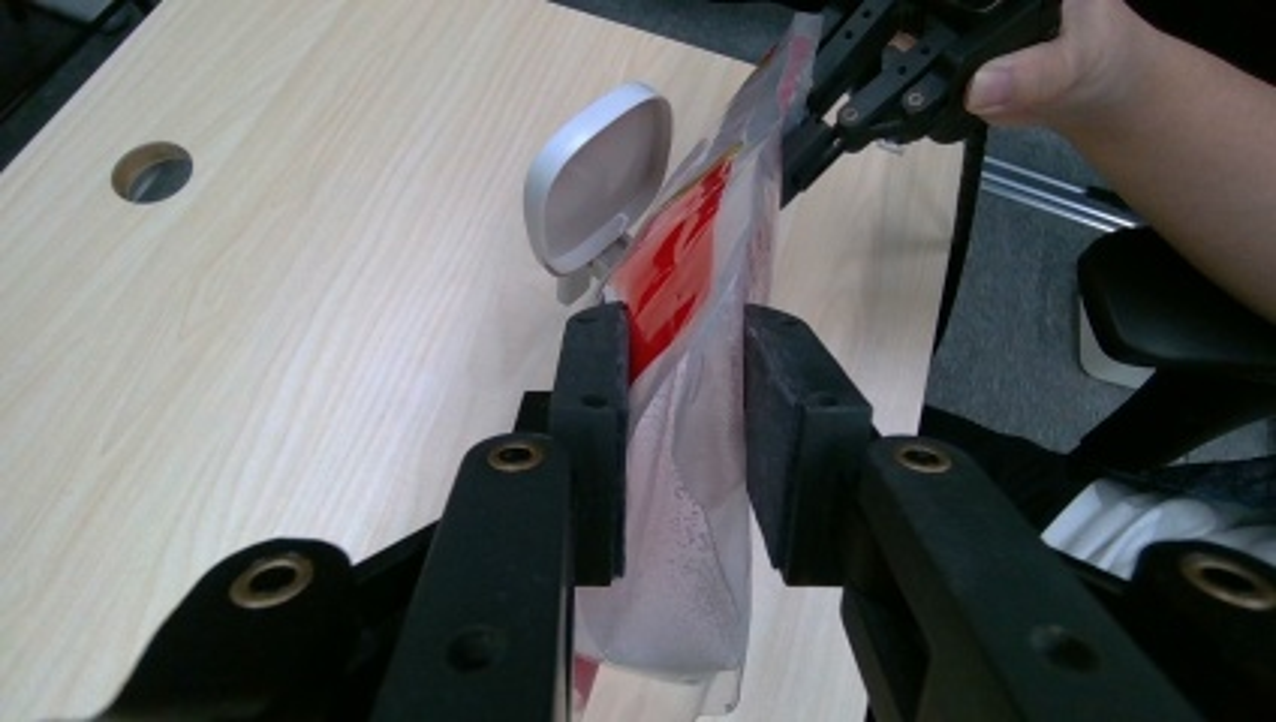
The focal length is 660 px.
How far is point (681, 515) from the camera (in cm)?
10.0
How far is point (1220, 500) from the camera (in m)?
0.403
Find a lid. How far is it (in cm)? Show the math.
Pixel: (597, 172)
Edges: (533, 247), (663, 101)
Apparent size = √((663 - 533)² + (247 - 101)²) = 195 px
True size ≈ 7.7 cm
Distance from the camera = focal length × true size / apparent size = 660 × 7.7 / 195 = 26.1 cm
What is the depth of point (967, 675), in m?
0.054
